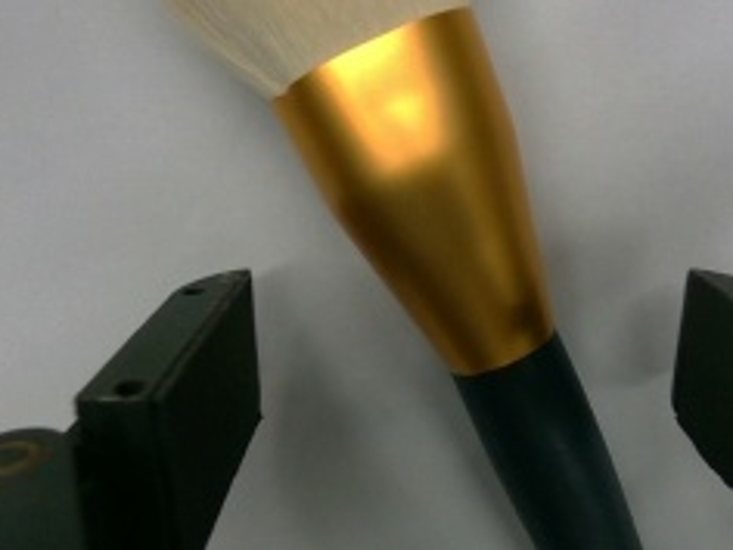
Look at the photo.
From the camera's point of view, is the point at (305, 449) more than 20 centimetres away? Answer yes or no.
no
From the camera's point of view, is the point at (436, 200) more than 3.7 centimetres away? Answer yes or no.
yes
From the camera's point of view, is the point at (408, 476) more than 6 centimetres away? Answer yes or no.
yes
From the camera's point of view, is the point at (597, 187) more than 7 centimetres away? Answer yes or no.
yes
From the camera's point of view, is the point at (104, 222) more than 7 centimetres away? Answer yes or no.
yes
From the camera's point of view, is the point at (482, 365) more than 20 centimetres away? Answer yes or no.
no
